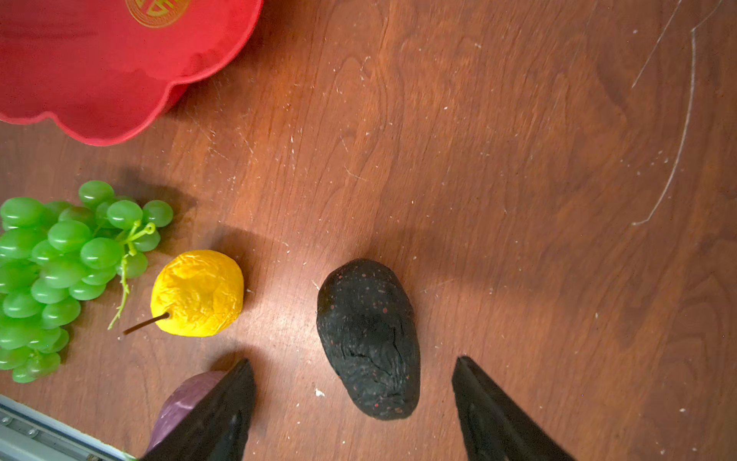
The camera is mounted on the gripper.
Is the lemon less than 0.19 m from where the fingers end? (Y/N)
Y
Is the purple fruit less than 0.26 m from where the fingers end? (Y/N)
Y
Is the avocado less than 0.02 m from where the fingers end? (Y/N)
N
